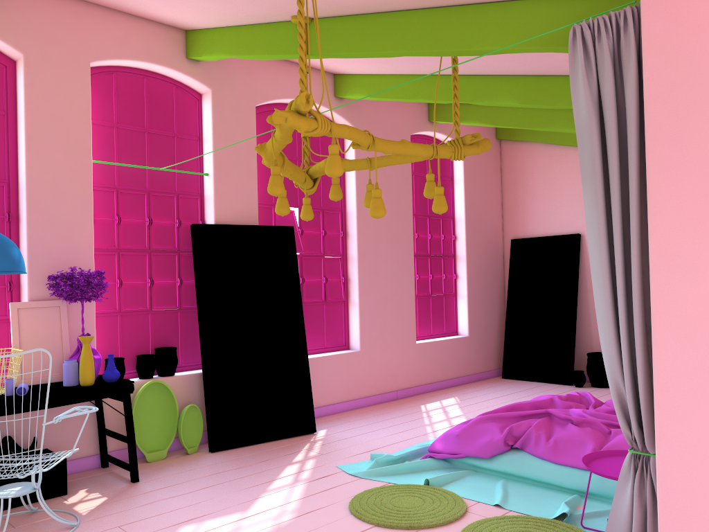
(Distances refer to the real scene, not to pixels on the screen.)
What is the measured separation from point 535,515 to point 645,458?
144cm

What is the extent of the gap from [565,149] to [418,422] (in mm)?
4994

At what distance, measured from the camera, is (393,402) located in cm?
793

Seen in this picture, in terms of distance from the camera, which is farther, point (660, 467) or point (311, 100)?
point (311, 100)

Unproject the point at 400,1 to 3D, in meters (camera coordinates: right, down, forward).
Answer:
(0.29, -1.72, 3.89)

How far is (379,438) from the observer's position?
20.1ft

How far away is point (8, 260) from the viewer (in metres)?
4.19

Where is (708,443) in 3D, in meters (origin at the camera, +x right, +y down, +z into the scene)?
(1.44, 0.69, 2.49)

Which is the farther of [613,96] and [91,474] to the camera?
[91,474]

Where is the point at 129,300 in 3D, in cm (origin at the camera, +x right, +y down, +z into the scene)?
(-215, 26, 588)

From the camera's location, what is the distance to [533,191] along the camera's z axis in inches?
381

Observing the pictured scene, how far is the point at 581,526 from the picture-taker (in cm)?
382

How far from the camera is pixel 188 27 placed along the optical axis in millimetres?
5942

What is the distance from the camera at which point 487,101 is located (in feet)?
19.5

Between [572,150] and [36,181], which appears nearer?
[36,181]

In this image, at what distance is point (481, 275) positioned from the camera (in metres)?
9.61

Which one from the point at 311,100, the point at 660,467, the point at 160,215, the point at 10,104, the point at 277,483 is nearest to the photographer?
the point at 660,467

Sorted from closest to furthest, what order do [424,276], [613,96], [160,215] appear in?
1. [613,96]
2. [160,215]
3. [424,276]

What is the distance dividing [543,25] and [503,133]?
6.76 metres

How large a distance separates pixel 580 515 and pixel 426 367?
466cm

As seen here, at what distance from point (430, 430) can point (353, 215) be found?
2.85 m

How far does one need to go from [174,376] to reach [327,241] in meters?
2.63

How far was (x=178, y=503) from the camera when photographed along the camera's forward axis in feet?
14.6
